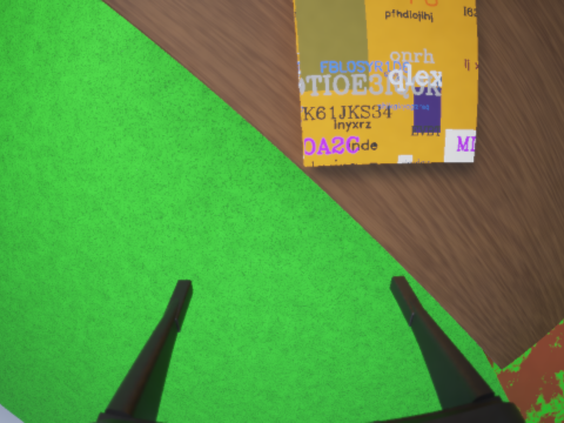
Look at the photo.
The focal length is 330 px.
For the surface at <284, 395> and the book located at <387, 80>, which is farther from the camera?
The surface at <284, 395>.
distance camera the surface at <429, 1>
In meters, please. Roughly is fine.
0.18 meters.
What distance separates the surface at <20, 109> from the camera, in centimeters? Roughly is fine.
112 centimeters.
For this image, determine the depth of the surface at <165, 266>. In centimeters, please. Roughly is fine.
140 centimeters.
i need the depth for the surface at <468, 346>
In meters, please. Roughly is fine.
1.56 meters.
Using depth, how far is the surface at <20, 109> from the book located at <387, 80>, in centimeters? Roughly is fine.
158 centimeters.
